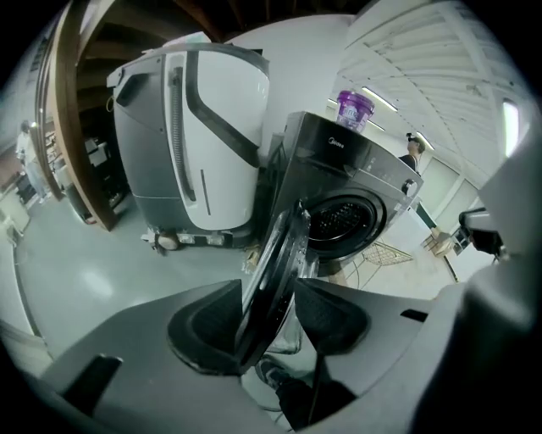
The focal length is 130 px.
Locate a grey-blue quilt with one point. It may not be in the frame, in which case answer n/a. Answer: n/a
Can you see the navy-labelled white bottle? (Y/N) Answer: N
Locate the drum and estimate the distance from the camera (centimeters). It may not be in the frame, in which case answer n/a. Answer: (344, 219), 54.9 centimetres
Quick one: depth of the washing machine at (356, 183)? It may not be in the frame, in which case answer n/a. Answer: around 36.1 centimetres
